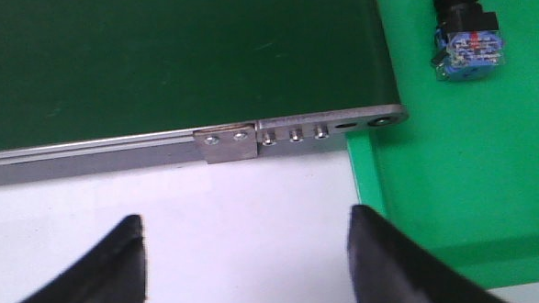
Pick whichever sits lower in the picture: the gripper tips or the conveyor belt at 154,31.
The gripper tips.

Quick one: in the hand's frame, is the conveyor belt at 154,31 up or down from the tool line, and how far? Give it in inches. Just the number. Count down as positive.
-1.1

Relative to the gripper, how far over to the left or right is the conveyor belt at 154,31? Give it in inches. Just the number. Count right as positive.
-2.1

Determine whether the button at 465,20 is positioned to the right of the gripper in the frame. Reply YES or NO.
YES.

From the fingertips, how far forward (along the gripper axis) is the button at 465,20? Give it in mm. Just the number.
198

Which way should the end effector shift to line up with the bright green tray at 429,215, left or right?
right

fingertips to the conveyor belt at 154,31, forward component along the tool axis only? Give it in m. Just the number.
0.155

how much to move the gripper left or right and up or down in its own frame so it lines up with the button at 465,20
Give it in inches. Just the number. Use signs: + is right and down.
[5.4, -1.1]

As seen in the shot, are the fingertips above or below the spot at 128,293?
Above.

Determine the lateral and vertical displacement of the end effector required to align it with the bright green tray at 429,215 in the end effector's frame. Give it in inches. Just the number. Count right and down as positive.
[4.5, 3.4]

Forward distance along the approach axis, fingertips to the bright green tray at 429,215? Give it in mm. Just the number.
151

